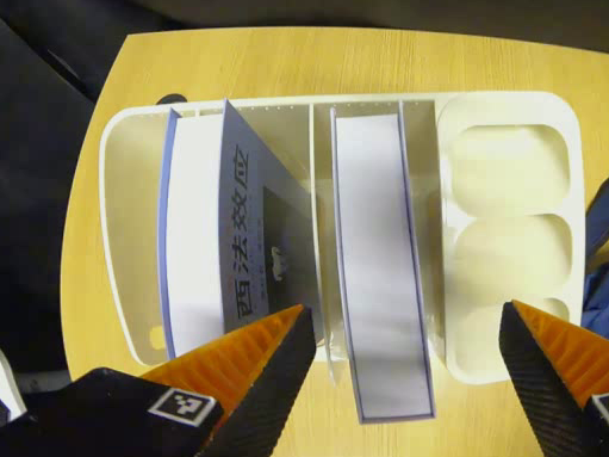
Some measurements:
1. Depth to point column 513, row 289, please. Measure in inches. Tell me briefly.
About 8.5 inches from the camera.
2. From where the camera is, is the table at column 410, row 67 the more distant one compared to point column 241, row 275? Reply YES or NO.
YES
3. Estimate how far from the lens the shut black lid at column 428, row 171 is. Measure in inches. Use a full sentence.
I don't see any shut black lid in this image.
4. Compute the depth of point column 498, row 301 in camera coordinates. Measure in inches. Tell me briefly.
It's roughly 8.6 inches from the lens.
